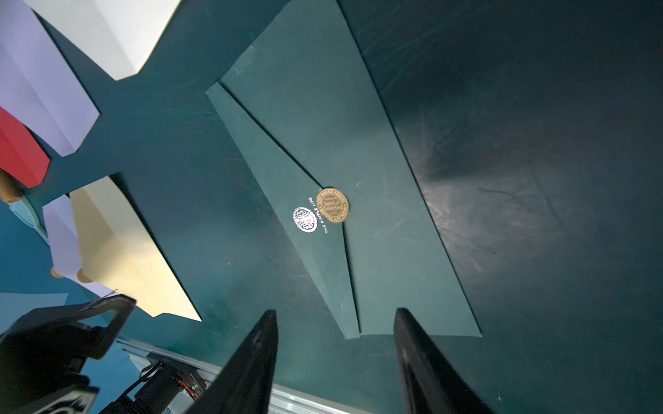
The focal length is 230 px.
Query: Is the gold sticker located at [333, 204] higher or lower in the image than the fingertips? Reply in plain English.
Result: In the image, the gold sticker located at [333, 204] appears higher than the fingertips.
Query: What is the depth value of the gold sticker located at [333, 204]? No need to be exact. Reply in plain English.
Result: It's about 6 inches away.
